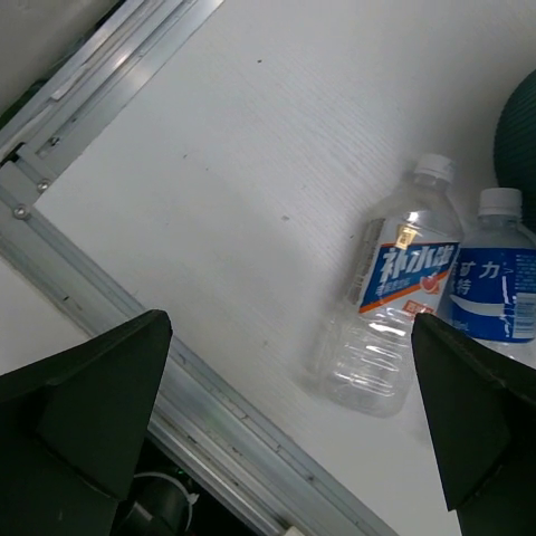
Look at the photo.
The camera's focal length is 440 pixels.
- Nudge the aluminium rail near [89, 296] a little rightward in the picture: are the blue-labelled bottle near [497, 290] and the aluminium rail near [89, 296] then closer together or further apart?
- closer together
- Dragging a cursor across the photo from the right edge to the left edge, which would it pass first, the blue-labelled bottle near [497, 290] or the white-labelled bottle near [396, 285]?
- the blue-labelled bottle
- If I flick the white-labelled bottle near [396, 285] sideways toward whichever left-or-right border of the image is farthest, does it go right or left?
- left
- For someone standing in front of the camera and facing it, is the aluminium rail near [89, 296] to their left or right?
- right
